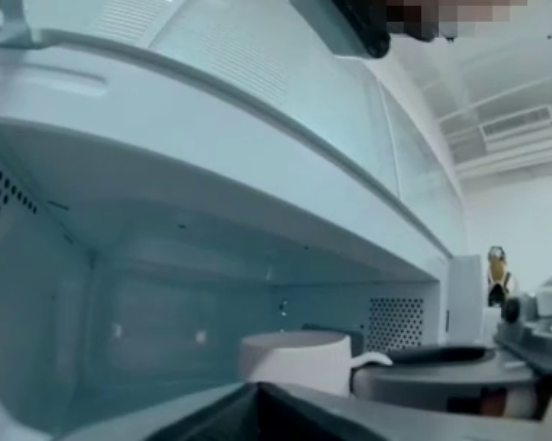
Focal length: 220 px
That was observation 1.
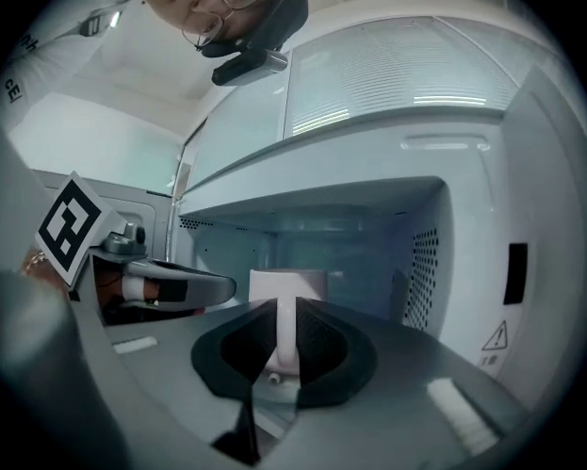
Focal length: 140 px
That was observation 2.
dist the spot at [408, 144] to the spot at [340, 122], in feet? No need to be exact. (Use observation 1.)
3 feet.

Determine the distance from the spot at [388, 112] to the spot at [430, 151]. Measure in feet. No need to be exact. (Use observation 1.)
3 feet.

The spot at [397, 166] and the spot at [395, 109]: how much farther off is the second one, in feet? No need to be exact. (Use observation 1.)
1 foot.

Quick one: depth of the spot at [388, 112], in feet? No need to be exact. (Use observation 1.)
5 feet.

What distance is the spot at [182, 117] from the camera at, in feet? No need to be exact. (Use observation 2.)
6 feet.

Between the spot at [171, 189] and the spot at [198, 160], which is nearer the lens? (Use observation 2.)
The spot at [198, 160].

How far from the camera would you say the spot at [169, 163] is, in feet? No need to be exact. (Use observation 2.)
6 feet.

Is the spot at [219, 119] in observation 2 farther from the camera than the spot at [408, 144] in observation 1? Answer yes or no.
No.

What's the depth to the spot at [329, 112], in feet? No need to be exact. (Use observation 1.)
3 feet.

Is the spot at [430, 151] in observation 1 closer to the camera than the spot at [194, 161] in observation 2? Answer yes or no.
No.

